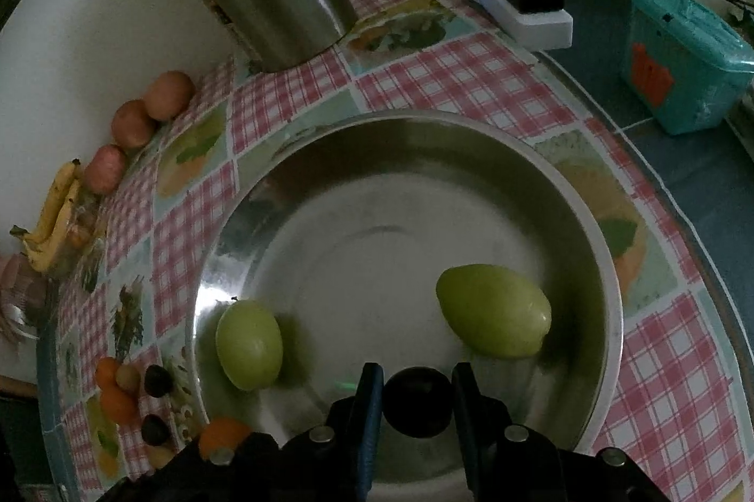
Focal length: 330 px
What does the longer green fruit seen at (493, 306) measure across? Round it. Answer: 4cm, roughly.
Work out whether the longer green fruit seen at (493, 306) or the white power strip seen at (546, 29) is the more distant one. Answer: The white power strip is deeper.
